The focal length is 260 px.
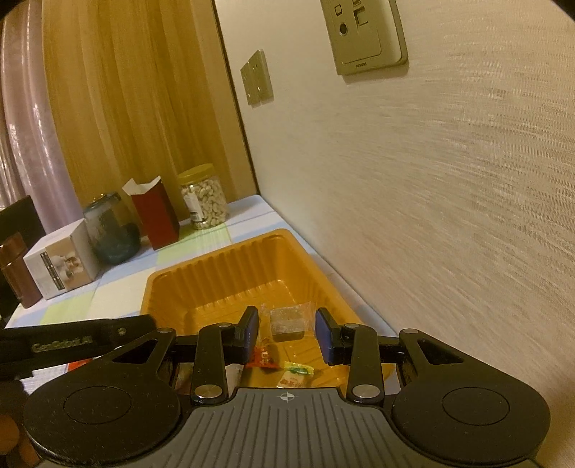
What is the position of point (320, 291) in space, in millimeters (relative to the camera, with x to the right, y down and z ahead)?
(34, 42, 263)

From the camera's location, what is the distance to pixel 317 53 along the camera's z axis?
21.6 centimetres

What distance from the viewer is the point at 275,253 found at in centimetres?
38.2

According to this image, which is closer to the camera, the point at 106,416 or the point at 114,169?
the point at 106,416

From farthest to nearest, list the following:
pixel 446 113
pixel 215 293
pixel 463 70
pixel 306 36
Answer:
pixel 215 293 → pixel 306 36 → pixel 446 113 → pixel 463 70

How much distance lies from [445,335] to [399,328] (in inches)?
2.84

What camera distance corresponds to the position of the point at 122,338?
0.138 meters

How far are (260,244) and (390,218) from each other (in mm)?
202

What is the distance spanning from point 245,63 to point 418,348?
542 millimetres

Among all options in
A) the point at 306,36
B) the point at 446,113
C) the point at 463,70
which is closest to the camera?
the point at 463,70

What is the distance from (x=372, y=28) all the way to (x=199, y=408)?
217 millimetres

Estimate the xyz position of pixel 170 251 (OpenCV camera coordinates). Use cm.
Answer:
(-25.9, 0.5, 56.6)

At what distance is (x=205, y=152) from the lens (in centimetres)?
66.3

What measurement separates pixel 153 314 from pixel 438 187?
31.9 cm

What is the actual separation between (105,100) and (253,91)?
1.365 feet

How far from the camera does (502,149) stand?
95mm

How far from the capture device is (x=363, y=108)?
194 mm

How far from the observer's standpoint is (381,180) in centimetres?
21.2

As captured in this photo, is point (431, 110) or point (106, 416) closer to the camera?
point (106, 416)

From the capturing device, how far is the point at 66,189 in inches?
22.83

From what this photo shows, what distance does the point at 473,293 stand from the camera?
0.147m

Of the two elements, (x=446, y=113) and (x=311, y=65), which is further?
(x=311, y=65)

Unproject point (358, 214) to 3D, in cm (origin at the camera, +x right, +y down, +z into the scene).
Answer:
(7.5, -3.6, 27.4)
